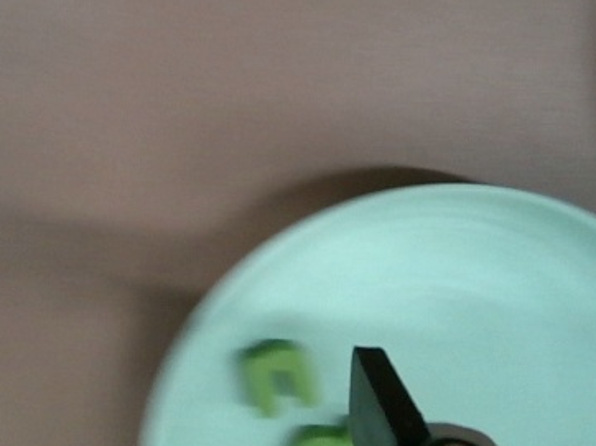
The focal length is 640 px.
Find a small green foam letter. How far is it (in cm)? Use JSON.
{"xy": [277, 371], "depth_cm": 21.7}
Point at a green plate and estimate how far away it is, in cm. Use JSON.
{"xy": [530, 325], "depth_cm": 22.7}
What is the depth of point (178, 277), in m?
0.229
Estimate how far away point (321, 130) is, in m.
0.224
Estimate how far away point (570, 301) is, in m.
0.222
